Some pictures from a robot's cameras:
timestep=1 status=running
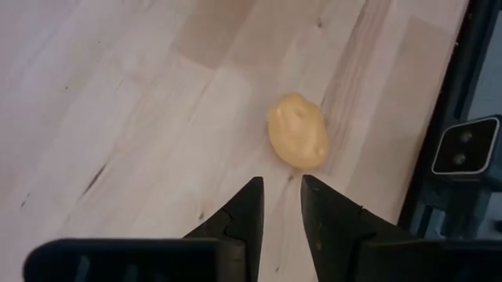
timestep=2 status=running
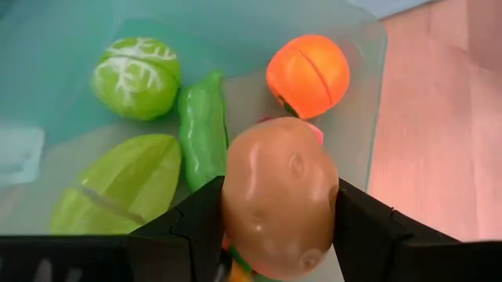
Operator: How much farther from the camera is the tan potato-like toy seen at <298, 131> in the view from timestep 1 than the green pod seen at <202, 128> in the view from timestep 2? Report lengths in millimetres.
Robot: 36 mm
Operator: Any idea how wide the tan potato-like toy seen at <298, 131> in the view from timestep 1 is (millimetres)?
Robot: approx. 42 mm
